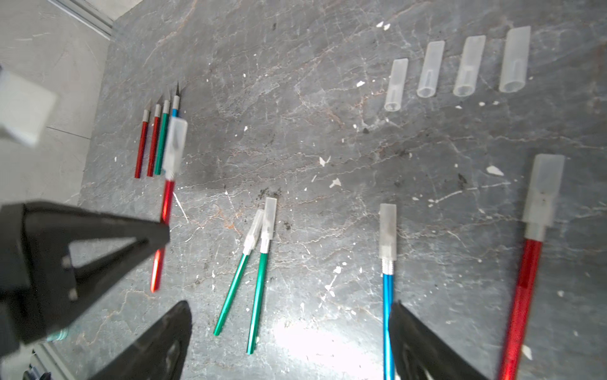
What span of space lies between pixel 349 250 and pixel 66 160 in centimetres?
70.6

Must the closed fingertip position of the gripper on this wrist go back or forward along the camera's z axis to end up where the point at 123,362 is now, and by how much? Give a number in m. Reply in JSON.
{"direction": "back", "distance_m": 0.033}

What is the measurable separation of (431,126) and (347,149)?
0.067 m

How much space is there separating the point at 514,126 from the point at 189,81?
0.383m

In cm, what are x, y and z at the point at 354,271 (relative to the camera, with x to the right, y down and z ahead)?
(5.3, 6.4, 18.1)

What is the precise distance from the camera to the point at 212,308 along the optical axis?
249 millimetres

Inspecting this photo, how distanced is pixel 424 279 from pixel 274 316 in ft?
0.456

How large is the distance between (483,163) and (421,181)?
39 mm

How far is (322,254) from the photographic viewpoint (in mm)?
196

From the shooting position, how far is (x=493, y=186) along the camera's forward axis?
0.478 ft

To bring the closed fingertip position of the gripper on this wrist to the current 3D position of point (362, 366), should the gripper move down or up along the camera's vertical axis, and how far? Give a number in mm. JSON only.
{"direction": "down", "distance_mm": 79}

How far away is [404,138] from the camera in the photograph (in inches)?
6.94

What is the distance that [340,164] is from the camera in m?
0.200

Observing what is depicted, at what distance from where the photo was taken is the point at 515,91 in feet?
0.476

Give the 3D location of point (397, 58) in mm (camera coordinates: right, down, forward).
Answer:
(93, -108, 187)

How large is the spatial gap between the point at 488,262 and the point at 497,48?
0.142 metres

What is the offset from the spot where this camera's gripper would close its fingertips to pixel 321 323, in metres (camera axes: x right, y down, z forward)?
(0.026, 0.059, 0.093)

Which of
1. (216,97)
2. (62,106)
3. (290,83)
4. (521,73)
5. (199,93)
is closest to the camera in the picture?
(521,73)

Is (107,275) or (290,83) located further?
(290,83)

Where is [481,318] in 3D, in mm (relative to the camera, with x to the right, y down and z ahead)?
(125, 79, 139)

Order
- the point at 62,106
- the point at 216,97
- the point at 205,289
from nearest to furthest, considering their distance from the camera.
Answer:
the point at 205,289 < the point at 216,97 < the point at 62,106

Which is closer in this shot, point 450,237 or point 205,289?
point 450,237

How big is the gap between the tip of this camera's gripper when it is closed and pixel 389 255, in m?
0.097

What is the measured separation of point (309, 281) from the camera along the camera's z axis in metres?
0.198

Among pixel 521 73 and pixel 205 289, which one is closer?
pixel 521 73

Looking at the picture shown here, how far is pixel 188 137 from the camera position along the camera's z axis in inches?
12.41

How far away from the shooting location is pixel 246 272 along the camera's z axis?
0.766 ft
